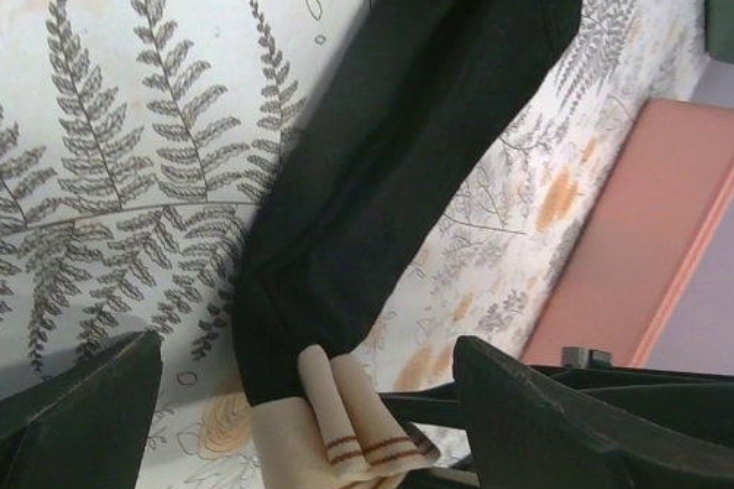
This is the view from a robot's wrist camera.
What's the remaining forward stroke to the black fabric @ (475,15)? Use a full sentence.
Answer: Along the gripper's pointing direction, the black fabric @ (475,15) lies ahead of the fingertips by 8.5 centimetres.
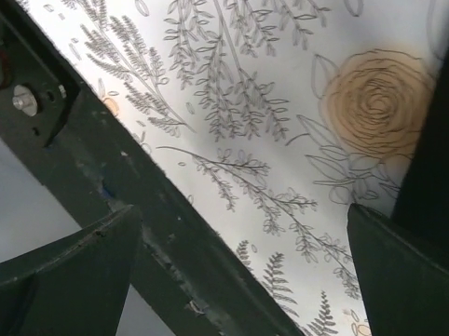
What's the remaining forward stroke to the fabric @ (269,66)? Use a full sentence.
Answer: Along the gripper's pointing direction, the fabric @ (269,66) lies ahead of the fingertips by 3.8 centimetres.
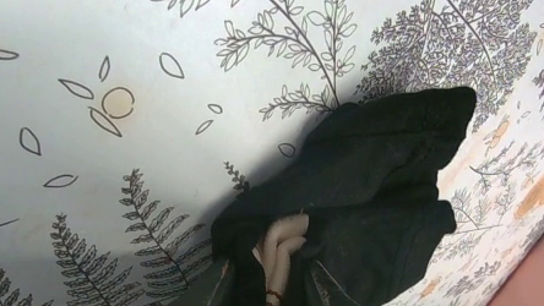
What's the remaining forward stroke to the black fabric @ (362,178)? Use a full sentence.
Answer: Along the gripper's pointing direction, the black fabric @ (362,178) lies ahead of the fingertips by 2.3 centimetres.
